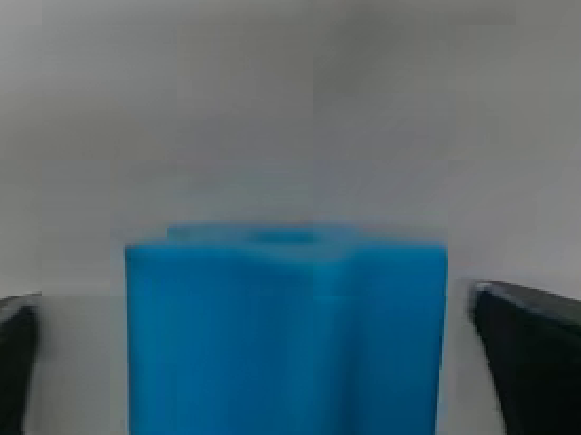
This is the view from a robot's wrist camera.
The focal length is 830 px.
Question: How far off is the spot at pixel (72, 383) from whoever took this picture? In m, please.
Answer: About 0.099 m from the camera.

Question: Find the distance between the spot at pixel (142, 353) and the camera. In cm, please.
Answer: I'd estimate 8.6 cm.

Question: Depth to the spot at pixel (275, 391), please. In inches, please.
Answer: Approximately 3.2 in.

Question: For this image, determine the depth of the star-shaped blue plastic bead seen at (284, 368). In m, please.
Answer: The camera is 0.082 m from the star-shaped blue plastic bead seen at (284, 368).

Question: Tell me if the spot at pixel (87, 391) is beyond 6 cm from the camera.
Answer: yes

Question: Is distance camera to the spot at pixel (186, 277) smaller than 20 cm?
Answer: yes

